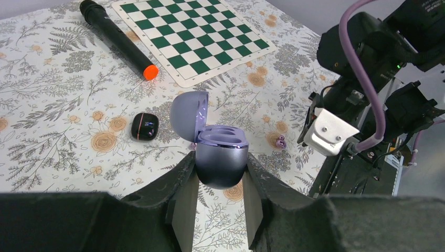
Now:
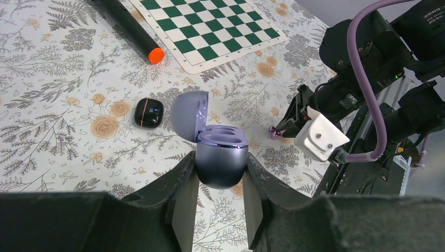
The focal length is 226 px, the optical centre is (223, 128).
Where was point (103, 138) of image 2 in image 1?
[102, 152]
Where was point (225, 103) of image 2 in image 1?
[217, 113]
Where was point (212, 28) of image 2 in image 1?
[204, 43]
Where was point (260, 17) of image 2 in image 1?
[250, 29]
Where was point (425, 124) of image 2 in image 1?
[411, 123]
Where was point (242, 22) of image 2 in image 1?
[232, 36]
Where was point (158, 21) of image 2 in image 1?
[152, 40]
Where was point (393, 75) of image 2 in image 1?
moved
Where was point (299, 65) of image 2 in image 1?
[289, 73]
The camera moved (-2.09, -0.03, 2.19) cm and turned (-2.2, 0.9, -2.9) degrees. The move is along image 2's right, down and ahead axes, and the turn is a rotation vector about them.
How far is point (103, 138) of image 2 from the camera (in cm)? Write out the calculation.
Same point in image 1: (102, 152)
Lens distortion: small
Without the rotation = (102, 152) rotated by (2.2, -0.9, 2.9) degrees = (97, 137)
Shift in x = 97 - 103 = -6 px, too small to triangulate
Depth ≈ 34.8 cm
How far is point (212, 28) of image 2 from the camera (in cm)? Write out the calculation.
Same point in image 1: (204, 43)
Lens distortion: small
Without the rotation = (204, 43) rotated by (2.2, -0.9, 2.9) degrees = (205, 32)
Shift in x = 205 - 212 = -7 px, too small to triangulate
Depth ≈ 55.6 cm
